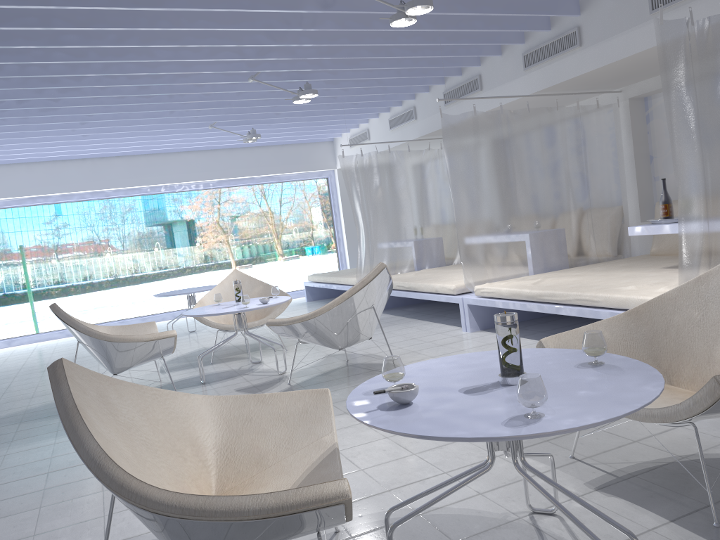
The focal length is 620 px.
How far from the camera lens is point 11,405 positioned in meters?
4.76

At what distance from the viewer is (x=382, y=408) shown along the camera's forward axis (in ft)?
5.23

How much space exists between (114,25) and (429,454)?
3257 millimetres

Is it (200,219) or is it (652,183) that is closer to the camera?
(652,183)

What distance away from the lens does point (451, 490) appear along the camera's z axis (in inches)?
65.7

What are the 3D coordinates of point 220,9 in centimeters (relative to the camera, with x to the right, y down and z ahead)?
(-87, -162, 388)

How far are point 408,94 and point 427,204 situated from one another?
1.34 meters

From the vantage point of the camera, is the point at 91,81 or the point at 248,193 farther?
the point at 248,193

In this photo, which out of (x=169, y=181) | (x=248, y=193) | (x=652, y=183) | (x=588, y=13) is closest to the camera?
(x=588, y=13)

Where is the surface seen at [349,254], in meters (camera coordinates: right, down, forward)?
(-0.18, -0.26, 10.30)

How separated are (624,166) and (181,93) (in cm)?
430

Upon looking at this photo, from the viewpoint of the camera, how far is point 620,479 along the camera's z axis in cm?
220

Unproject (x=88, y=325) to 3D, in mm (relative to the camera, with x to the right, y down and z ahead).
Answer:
(-2038, 414, 4675)

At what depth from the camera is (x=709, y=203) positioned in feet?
11.0

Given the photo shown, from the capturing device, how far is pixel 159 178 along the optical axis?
9118 mm

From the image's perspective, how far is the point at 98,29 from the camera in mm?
3944

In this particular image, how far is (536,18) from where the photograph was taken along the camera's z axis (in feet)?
17.2

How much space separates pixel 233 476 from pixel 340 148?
8404 millimetres

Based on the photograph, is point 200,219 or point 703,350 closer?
point 703,350

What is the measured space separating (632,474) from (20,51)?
4582 millimetres

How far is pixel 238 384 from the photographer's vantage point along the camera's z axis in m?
4.45

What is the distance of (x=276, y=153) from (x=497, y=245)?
5302mm

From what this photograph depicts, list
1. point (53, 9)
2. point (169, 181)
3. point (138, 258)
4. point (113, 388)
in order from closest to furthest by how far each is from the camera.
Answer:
point (113, 388), point (53, 9), point (169, 181), point (138, 258)
